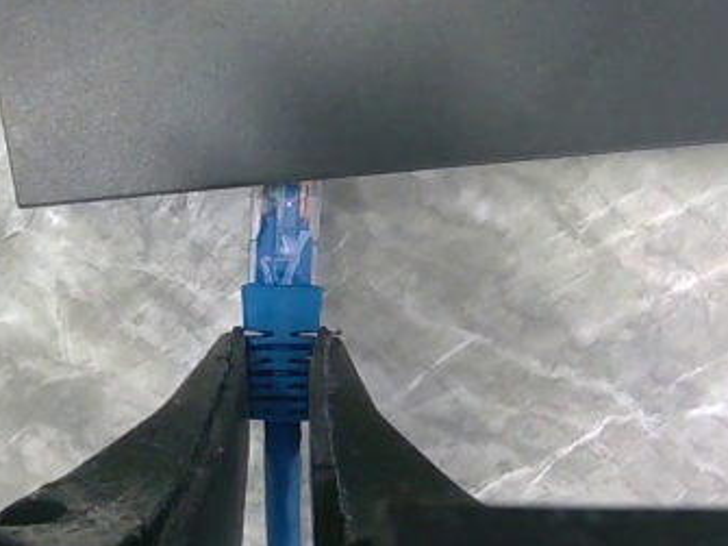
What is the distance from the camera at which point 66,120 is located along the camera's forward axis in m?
0.131

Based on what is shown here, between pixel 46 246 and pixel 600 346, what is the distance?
11.0 centimetres

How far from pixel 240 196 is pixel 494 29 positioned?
5.7 cm

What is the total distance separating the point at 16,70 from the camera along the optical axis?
0.422 feet

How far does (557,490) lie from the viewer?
0.182m

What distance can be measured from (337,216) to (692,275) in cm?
7.0

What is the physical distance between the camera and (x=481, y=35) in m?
0.130

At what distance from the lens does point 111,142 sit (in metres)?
0.132

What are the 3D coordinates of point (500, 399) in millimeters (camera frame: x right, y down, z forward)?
(27, 25, 175)

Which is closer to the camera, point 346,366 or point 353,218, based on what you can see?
point 346,366

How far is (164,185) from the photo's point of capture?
134 millimetres

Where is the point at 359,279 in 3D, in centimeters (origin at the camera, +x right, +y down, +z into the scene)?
(-0.1, 0.1, 16.6)

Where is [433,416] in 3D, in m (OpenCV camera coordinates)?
(0.014, 0.029, 0.175)

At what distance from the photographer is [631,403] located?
0.582 ft

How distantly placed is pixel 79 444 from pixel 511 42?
0.114m

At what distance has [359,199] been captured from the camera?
6.37 inches

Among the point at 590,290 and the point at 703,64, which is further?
the point at 590,290

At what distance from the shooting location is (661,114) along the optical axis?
0.135 metres

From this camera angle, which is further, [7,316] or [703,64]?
[7,316]

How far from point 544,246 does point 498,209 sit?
1.2 centimetres

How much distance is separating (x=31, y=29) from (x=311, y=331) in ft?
0.215
